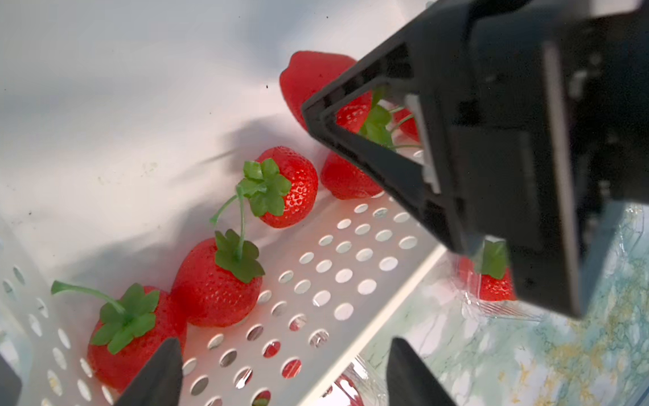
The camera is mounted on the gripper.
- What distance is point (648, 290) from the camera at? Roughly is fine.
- 22 inches.
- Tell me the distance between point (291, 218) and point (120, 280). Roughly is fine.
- 3 inches.
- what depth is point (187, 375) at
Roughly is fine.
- 7 inches.
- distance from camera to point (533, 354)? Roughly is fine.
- 16 inches.
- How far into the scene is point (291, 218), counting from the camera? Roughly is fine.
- 8 inches.
